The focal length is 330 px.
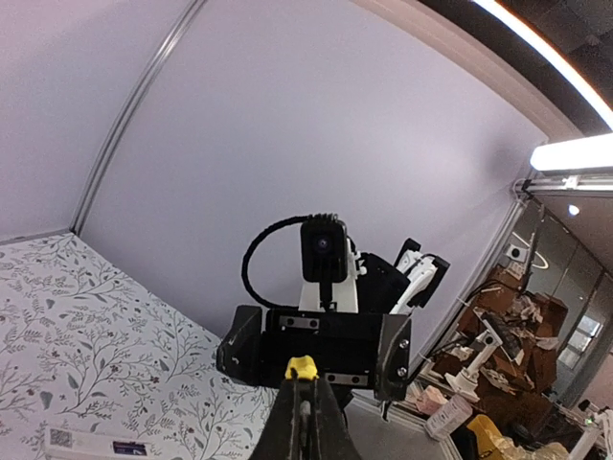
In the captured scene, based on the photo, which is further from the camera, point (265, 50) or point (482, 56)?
point (482, 56)

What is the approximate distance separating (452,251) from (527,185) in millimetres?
265

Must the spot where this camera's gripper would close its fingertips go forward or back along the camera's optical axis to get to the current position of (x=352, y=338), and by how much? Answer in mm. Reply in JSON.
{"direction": "forward", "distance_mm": 152}

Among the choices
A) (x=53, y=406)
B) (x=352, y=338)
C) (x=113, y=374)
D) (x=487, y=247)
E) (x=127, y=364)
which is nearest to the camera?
(x=352, y=338)

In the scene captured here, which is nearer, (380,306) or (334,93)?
(380,306)

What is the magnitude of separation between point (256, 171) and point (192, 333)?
0.416 meters

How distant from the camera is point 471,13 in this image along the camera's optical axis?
6.109ft

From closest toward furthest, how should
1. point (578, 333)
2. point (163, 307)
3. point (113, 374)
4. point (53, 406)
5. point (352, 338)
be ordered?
point (352, 338), point (53, 406), point (113, 374), point (163, 307), point (578, 333)

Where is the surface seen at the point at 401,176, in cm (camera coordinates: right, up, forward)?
(24.0, 11.9, 77.1)

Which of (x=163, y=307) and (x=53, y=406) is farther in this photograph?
(x=163, y=307)

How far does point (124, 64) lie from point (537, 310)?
151.03 inches

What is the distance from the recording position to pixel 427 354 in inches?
31.42

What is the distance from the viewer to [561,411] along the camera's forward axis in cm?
210.1

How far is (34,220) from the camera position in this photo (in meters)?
0.611

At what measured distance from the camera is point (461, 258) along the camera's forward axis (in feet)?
2.574

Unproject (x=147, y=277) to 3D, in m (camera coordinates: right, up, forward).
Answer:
(-0.422, -0.140, 0.807)

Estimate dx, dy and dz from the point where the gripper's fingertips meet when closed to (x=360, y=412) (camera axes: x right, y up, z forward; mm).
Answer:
(149, -438, 661)

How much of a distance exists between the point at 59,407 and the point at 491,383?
353.1 centimetres

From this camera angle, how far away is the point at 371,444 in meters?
0.635

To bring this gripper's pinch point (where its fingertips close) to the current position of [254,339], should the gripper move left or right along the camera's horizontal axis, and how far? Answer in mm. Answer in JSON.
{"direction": "left", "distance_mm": 37}

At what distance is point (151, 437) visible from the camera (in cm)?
37.5

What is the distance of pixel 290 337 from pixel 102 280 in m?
0.610

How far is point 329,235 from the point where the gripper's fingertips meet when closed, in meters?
0.163

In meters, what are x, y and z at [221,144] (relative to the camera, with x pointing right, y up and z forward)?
(-0.203, 0.202, 0.778)

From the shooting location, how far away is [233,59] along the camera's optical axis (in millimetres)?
760

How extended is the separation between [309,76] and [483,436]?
141.1cm

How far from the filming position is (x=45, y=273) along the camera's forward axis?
0.533 metres
